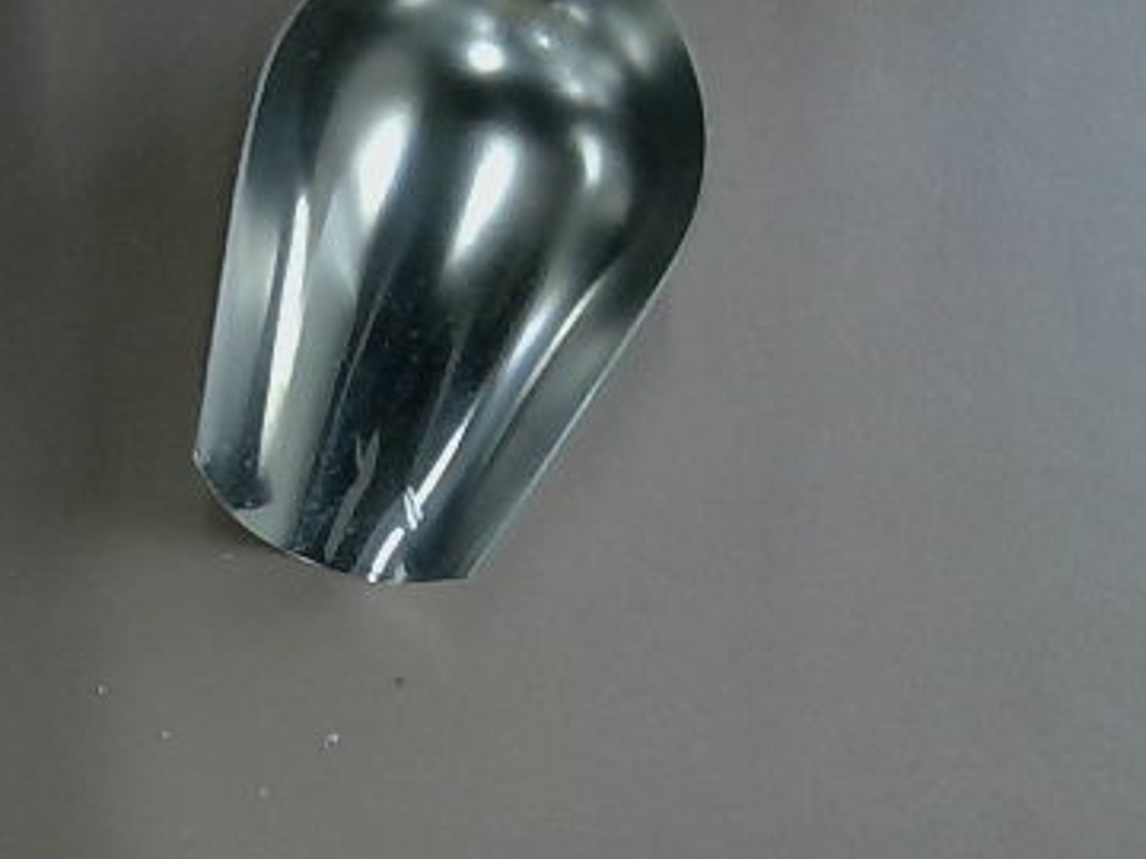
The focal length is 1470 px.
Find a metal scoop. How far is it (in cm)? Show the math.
Pixel: (450, 275)
Opposite edges: (253, 103), (699, 196)
Size in the image = √((699 − 253)² + (196 − 103)²) = 456 px
Real size ≈ 9.7 cm
Depth = focal length × real size / size in the image = 1470 × 9.7 / 456 = 31.3 cm
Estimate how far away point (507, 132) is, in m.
0.322
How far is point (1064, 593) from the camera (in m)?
0.356
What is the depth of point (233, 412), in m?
0.324
